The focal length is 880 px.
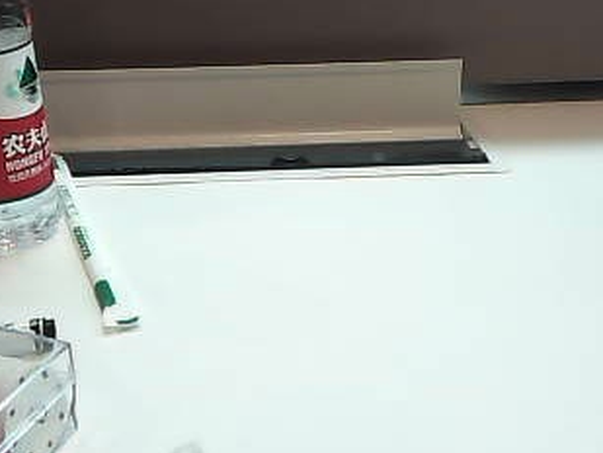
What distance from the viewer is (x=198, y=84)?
707mm

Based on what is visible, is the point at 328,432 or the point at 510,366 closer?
the point at 328,432

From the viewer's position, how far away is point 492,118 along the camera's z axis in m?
0.75

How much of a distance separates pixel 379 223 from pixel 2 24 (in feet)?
0.84

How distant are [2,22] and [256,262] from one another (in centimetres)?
19.4

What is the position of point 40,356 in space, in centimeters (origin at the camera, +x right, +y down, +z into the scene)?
(-10.7, 5.3, 36.2)

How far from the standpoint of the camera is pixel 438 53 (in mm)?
737

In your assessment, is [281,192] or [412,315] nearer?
[412,315]

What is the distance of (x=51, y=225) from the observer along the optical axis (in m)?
0.55

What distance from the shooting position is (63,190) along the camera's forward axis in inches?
23.80

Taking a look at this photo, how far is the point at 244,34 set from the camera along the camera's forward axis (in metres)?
0.71

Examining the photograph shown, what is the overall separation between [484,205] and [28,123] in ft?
0.97

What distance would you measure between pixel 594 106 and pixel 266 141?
291 mm

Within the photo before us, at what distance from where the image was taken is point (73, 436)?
37.7 centimetres

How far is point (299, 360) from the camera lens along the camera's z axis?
1.403 feet

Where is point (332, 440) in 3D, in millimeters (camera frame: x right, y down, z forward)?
(13, 89, 374)

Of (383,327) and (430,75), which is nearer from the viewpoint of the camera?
(383,327)

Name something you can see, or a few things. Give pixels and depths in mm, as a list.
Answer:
- green-tipped pen (96, 250): 520 mm
